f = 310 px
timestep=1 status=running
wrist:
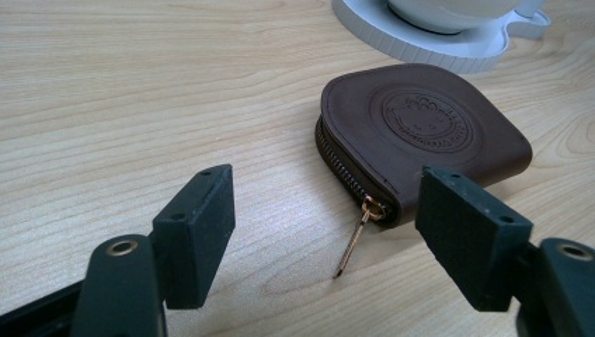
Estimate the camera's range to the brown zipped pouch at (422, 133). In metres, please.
0.153 m
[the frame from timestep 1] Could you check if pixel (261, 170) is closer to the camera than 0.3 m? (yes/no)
Yes
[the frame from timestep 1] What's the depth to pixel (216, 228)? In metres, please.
0.083 m
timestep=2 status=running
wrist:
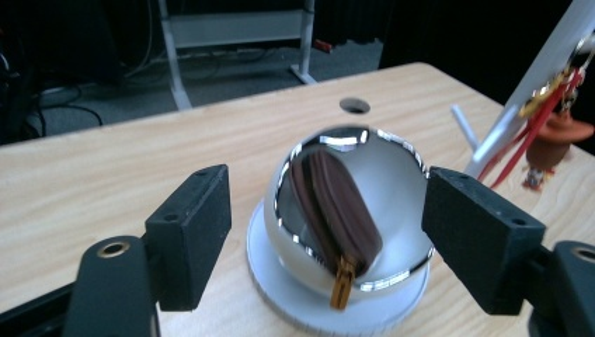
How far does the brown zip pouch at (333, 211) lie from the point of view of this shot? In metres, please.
0.184 m
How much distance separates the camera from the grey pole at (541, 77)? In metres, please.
0.222 m
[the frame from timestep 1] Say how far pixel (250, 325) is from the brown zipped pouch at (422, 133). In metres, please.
0.117 m
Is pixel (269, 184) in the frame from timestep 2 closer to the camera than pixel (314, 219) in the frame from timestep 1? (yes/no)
No
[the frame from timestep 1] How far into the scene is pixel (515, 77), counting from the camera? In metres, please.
0.268 m
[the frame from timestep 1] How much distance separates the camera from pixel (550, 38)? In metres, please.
0.346 m
